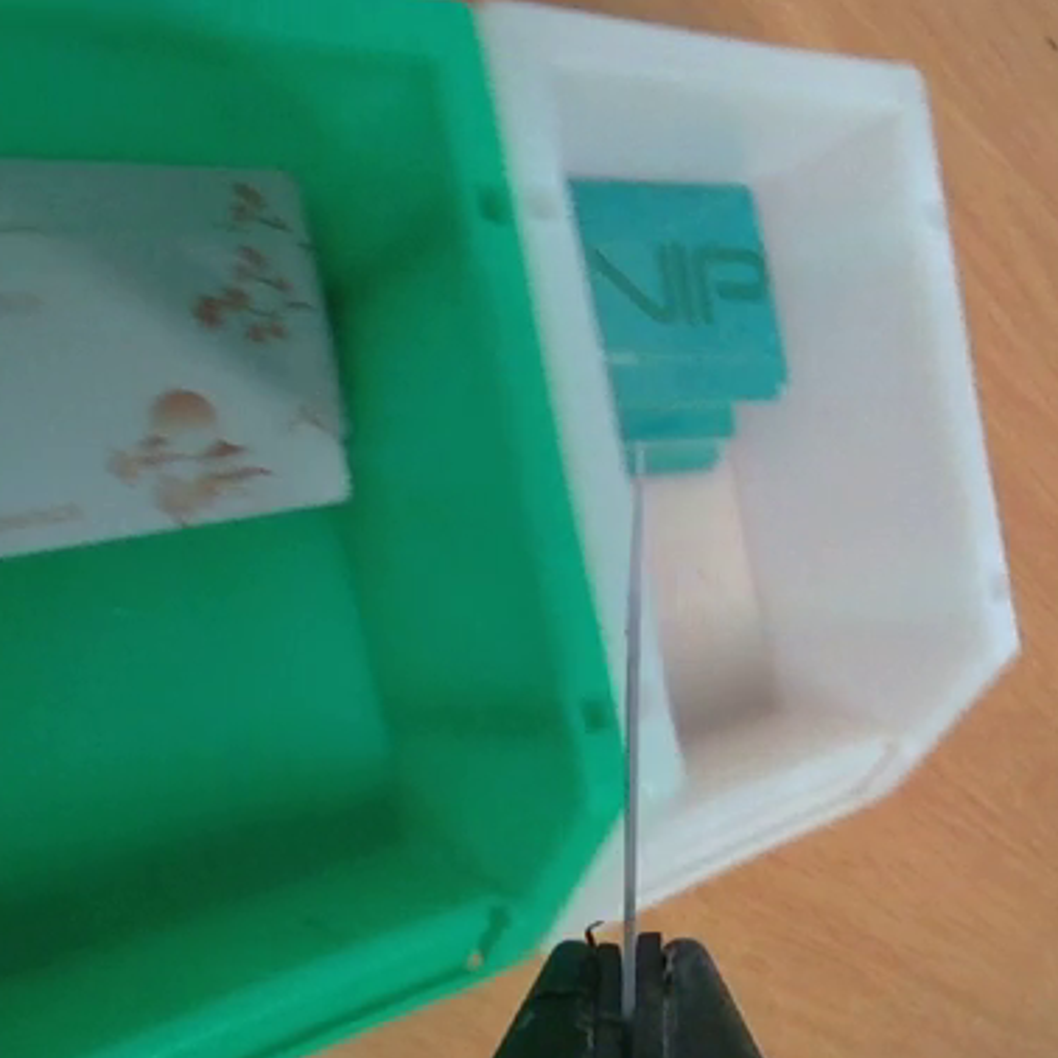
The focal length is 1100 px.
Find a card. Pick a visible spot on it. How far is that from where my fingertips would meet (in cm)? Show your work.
Where the fingertips would meet: pixel (628, 998), depth ≈ 9.5 cm
Card: pixel (4, 393), depth ≈ 18.5 cm
Forward = object depth - fingertip depth = 18.5 - 9.5 = 9.0 cm
Right of the fingertips ≈ -10.5 cm
Down from the fingertips ≈ -7.1 cm
Distance = sqrt(forward^2 + right^2 + down^2) = sqrt(9.0^2 + (-10.5)^2 + (-7.1)^2) = 15.5 cm
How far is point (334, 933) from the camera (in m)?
0.21
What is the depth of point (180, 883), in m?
0.22
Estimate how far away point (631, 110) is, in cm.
22.1
